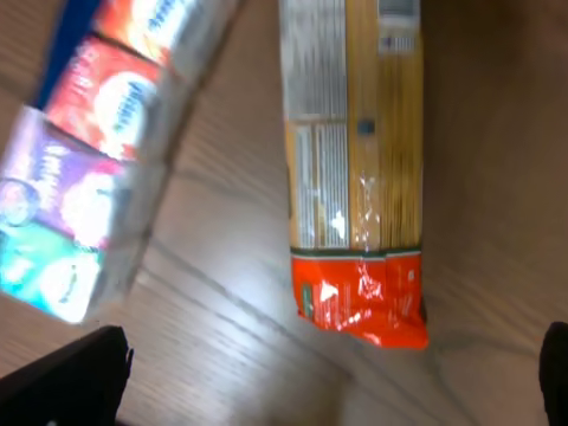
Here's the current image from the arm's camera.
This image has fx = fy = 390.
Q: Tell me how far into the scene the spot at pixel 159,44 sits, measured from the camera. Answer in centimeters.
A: 20.2 centimeters
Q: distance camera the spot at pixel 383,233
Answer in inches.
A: 9.2 inches
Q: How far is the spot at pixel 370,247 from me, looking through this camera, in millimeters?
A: 233 millimeters
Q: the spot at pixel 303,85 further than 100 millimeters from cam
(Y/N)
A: Y
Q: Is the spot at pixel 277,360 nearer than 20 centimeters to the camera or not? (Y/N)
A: N
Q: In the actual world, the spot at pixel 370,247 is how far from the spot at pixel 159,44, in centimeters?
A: 16.3 centimeters
